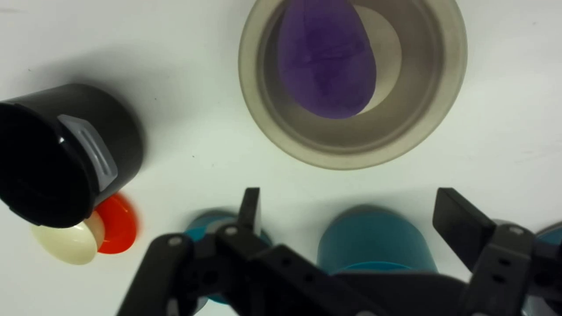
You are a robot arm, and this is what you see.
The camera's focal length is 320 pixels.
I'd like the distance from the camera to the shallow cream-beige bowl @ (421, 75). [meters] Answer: 0.238 meters
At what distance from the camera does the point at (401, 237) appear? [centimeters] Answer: 28.2 centimeters
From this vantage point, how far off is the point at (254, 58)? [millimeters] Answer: 246 millimeters
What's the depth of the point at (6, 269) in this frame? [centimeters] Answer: 46.1 centimeters
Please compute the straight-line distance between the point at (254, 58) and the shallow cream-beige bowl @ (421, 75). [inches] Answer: 4.9 inches
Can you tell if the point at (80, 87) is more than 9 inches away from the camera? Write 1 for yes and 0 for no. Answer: 1
